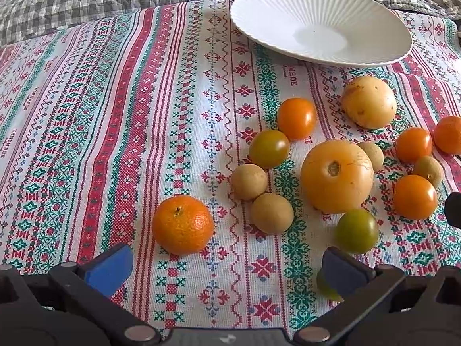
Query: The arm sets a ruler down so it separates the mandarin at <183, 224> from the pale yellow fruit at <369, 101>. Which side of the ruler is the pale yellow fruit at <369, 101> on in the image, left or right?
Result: right
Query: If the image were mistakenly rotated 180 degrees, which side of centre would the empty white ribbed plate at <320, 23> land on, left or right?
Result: left
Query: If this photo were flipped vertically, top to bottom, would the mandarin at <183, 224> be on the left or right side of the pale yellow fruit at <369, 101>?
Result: left
